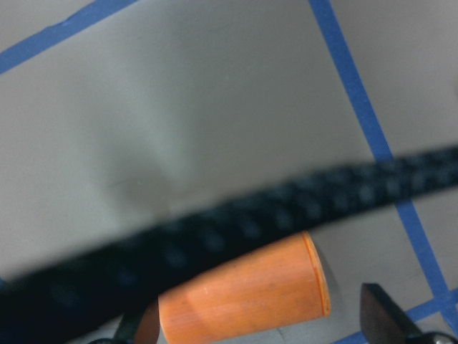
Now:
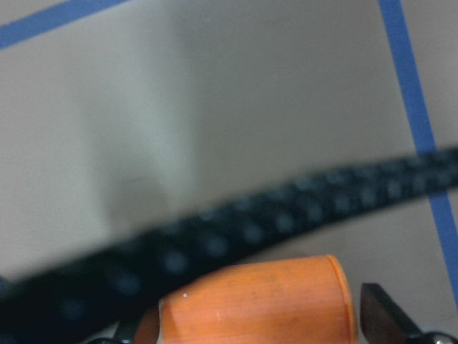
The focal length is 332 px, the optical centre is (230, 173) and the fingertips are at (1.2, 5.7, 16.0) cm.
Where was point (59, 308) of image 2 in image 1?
[59, 302]
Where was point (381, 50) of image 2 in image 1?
[318, 44]
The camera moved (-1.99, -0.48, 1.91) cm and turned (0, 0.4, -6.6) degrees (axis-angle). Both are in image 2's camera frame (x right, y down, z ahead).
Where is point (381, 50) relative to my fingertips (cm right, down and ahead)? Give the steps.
In image 1: (318, 44)
Lens distortion: small
Corrected for the turn = (318, 44) rotated by (0, -0.4, 6.6) degrees = (330, 55)
Disparity in x = 330 - 381 = -51 px
Pixels from centre = 330 - 230 = 100 px
Depth = (focal length × move right - pixels from centre × move ahead) / disparity = (332 × (-1.99) - 100 × 1.91) / (-51) = (-660.68 - 191) / (-51) = -851.68 / (-51) = 16.7 cm
Right of the camera = (x - centre x) × depth / focal length = (381 - 230) × 16.7 / 332 = 7.6 cm
Down from the camera = (y - centre y) × depth / focal length = (50 - 173) × 16.7 / 332 = -6.2 cm
From the fingertips = (right, down, depth) - fingertips = (7.6, -6.2, 16.7) - (1.2, 5.7, 16.0) = (6.4, -11.9, 0.7) cm
Between the fingers? no
